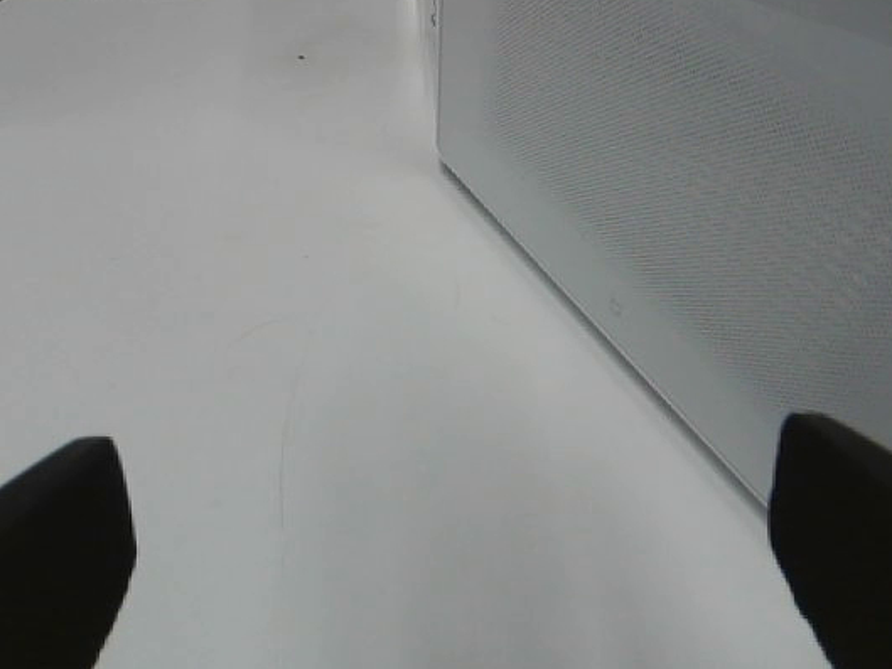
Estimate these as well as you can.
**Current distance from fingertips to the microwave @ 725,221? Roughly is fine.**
0.25 m.

